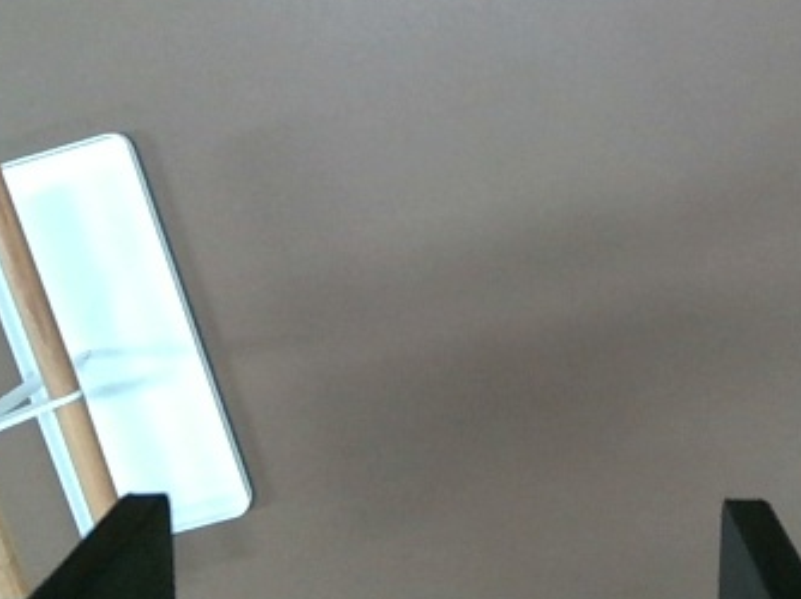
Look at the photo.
Distance from the claw tips to the white tray at (118, 324) is estimated at 44.1 cm.
